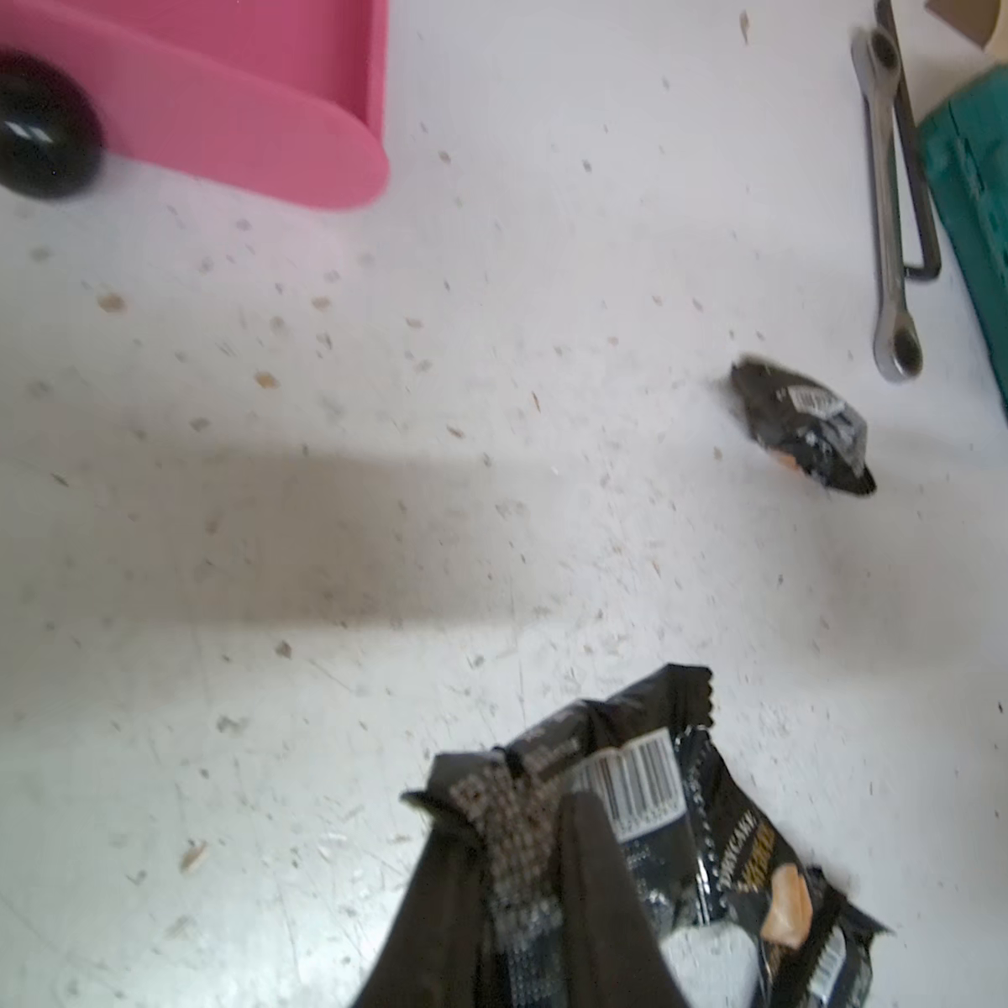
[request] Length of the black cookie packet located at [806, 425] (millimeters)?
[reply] Around 72 mm, longest side.
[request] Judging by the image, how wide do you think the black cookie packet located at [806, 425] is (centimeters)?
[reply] Around 3.4 cm across.
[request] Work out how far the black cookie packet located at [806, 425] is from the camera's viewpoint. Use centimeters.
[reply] 25.1 cm from the camera.
